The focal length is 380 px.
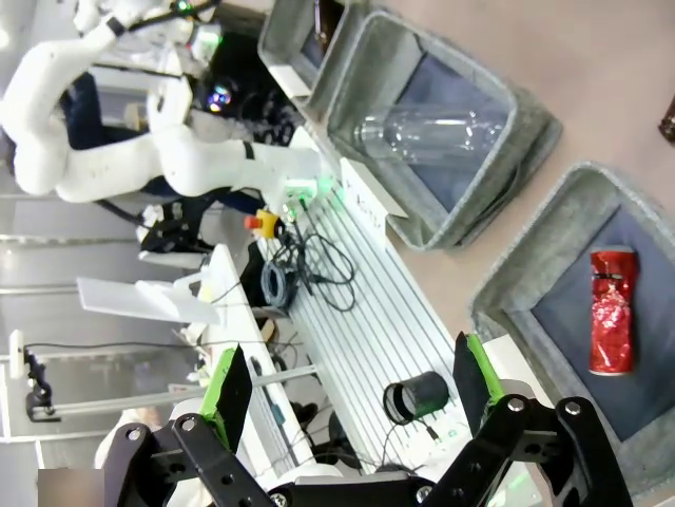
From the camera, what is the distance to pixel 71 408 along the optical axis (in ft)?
1.969

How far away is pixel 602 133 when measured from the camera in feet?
1.117

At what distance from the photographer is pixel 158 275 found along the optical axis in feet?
12.767

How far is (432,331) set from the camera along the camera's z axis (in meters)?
0.722

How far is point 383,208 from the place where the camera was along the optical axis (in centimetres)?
50.1

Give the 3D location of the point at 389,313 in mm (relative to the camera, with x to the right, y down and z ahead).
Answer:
(110, 111, 810)

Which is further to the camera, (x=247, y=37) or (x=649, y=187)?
(x=247, y=37)

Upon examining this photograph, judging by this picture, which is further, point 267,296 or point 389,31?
point 267,296

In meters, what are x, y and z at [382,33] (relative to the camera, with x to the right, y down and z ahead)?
(0.065, -0.333, 0.496)

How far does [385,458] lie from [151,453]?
83.3 centimetres

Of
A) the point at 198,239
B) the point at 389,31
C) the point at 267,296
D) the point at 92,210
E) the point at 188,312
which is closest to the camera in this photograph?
the point at 389,31

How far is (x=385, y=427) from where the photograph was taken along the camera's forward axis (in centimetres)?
81.0

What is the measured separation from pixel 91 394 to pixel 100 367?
289 millimetres

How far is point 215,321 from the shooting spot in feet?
3.514

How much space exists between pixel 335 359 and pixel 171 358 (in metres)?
3.179

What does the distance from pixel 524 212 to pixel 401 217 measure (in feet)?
0.537

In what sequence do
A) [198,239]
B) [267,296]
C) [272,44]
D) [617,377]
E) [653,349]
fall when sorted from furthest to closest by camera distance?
[198,239]
[267,296]
[272,44]
[617,377]
[653,349]

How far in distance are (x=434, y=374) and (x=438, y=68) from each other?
540 millimetres

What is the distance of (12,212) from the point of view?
2728 mm

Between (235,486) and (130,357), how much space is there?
3.904 m

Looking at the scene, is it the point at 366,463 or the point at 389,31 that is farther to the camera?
the point at 366,463

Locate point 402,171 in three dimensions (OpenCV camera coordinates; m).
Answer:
(0.098, -0.136, 0.572)

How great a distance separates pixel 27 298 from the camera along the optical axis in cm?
270.8
